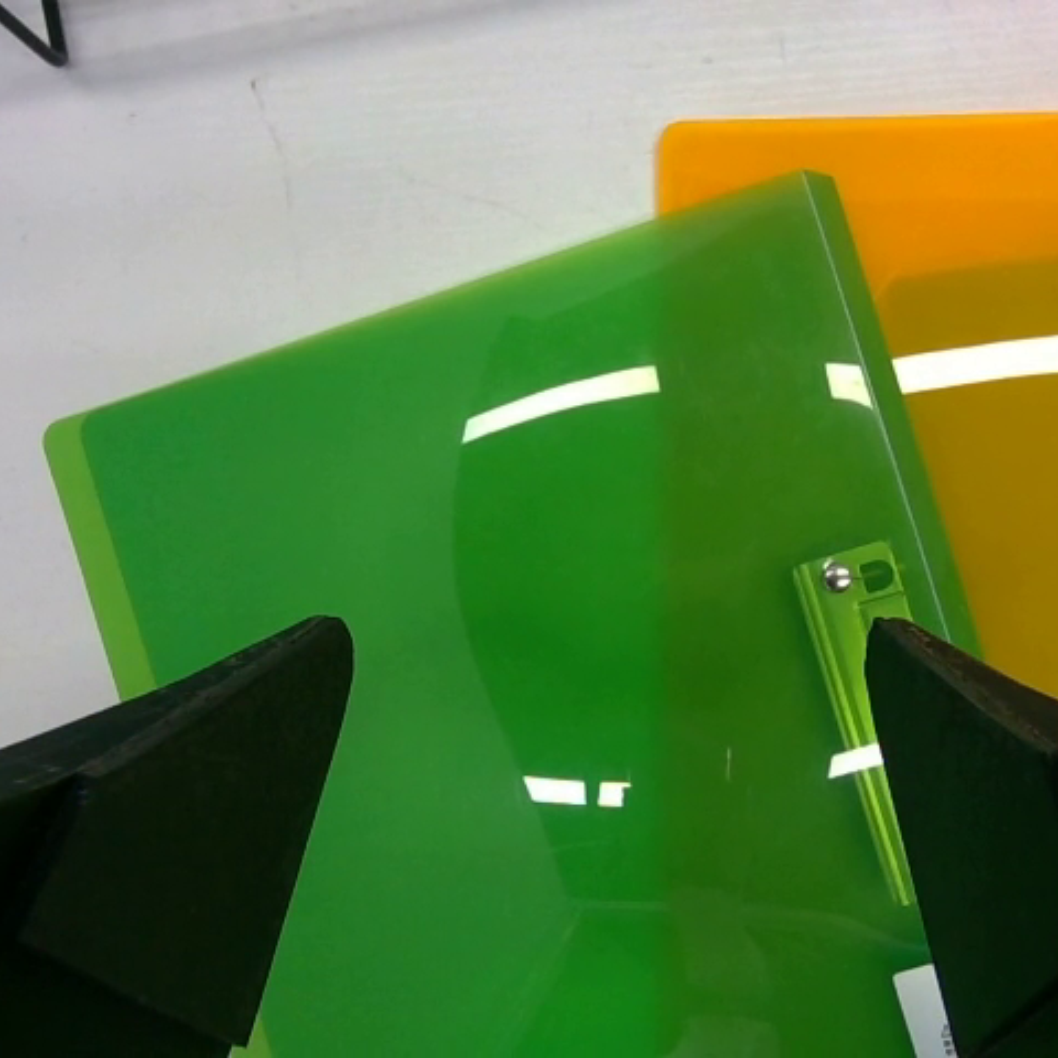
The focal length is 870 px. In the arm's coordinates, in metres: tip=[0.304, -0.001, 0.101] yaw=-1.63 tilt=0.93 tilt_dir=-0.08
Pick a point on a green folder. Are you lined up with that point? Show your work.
Green folder: at (560, 479)
Where the gripper would land if it went straight down: (610, 614)
Error right in the picture ≈ -0.014 m
Error up in the picture ≈ 0.039 m
Picture right, in the arm's axes = (cos(yaw), sin(yaw)) = (cos(-1.63), sin(-1.63)) = (-0.059, -0.998)
Picture up, in the arm's axes = (-sin(yaw), cos(yaw)) = (0.998, -0.059)
Move = error right · picture right + error up · picture up = -0.014 · (-0.059, -0.998) + 0.039 · (0.998, -0.059) = (0.040, 0.012) m
New position = tip + move = (0.304, -0.001) + (0.040, 0.012) = (0.344, 0.011) m
Distance to move = √(0.040² + 0.012²) = 0.042 m
Lined up (within 0.02 m)? 0.042 ≥ 0.02, so no
